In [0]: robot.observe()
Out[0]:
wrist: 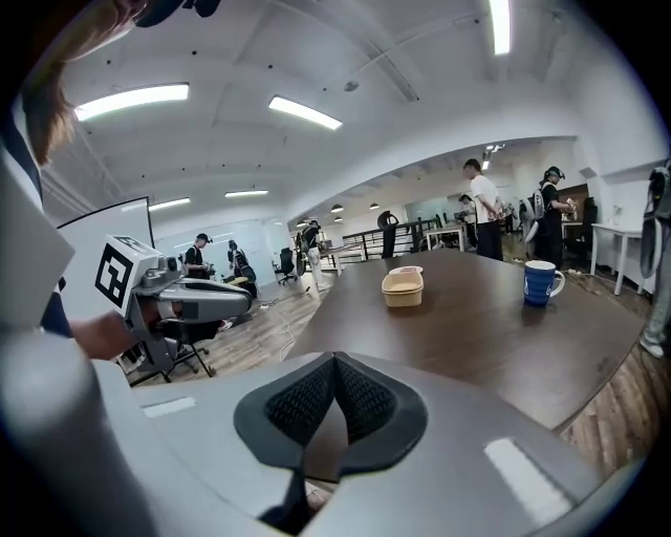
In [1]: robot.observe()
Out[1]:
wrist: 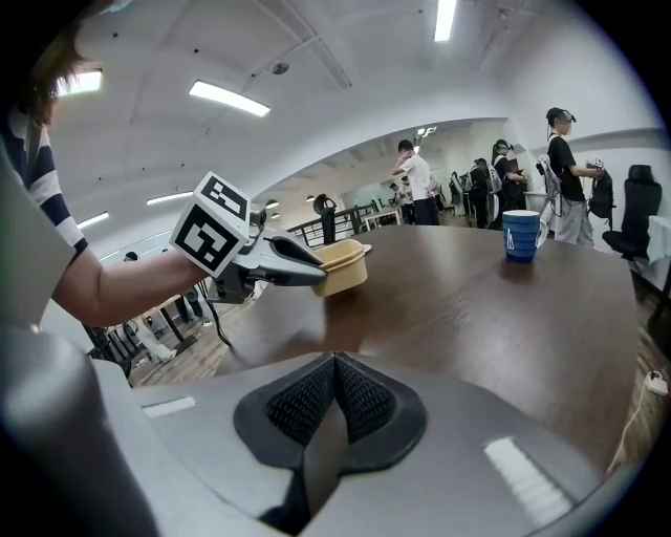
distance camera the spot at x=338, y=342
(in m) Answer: 0.21
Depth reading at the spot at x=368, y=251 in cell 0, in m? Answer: 4.09
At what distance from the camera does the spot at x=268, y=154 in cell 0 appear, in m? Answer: 3.43
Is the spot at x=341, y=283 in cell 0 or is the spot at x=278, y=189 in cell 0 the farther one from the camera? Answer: spot at x=278, y=189 in cell 0
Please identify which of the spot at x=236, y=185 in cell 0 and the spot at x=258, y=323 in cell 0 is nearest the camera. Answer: spot at x=258, y=323 in cell 0
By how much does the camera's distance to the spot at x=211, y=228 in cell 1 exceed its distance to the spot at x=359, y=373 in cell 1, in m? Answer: 0.04
